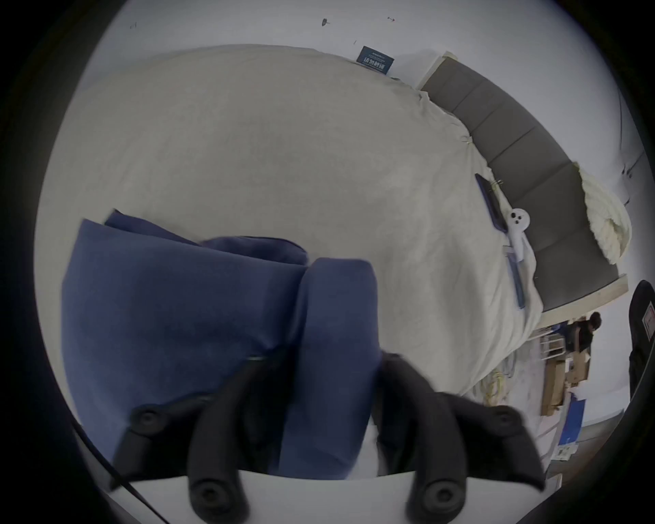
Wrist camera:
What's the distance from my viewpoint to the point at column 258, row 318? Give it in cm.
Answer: Approximately 11.2 cm
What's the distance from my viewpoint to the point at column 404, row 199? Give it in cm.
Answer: Approximately 22.6 cm
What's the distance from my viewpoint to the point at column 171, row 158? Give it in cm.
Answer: Approximately 13.6 cm
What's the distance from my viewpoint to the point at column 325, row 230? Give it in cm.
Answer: Approximately 17.1 cm
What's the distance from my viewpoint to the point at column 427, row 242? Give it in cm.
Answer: Approximately 21.6 cm
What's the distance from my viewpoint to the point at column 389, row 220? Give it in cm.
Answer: Approximately 20.3 cm
